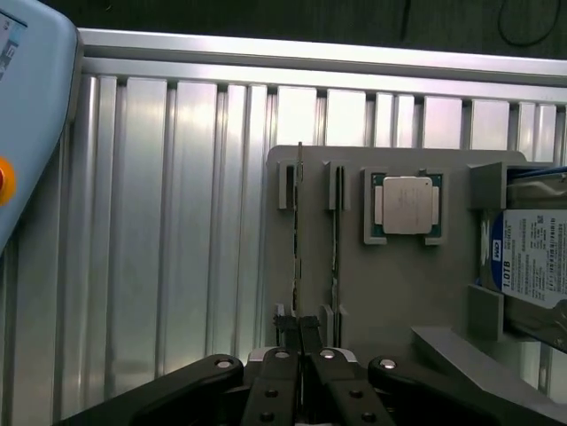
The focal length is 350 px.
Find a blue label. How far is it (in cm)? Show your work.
Location: (497, 244)
Edges: (496, 218), (496, 286)
Apparent span = 286 - 218 = 68 px
True span ≈ 4.9 cm
Distance from the camera = focal length × true span / apparent span = 350 × 4.9 / 68 = 25.2 cm
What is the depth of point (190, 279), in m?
0.28
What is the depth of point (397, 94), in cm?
28.3
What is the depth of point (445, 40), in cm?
114.5
